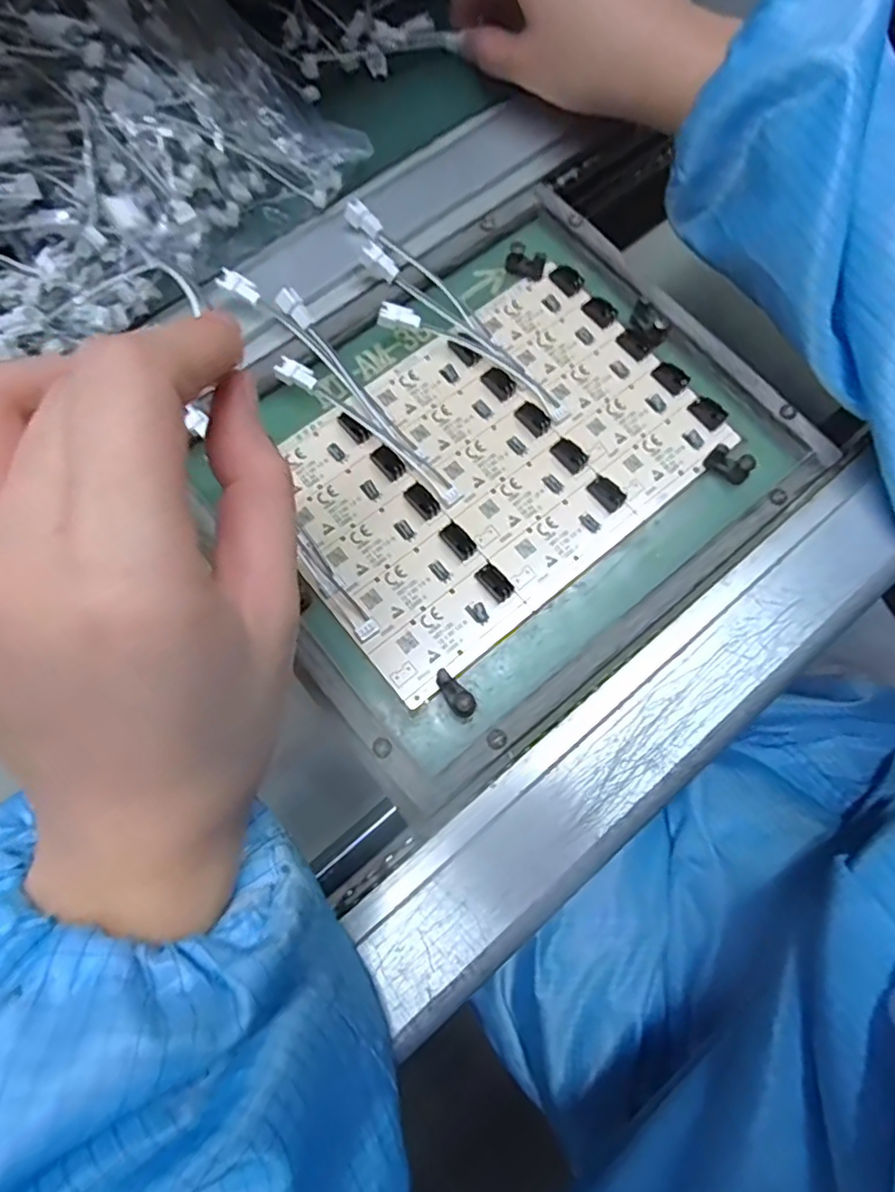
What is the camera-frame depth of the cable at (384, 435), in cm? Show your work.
Edges: (278, 362), (458, 497)
Actual size across the line of sight ≈ 10.0 cm
Size in pixels = sqrt((458 - 278)^2 + (497 - 362)^2) = 225 px
Focal length ≈ 630 px
Depth = focal length * actual size / size in pixels = 630 * 10.0 / 225 = 28.0 cm
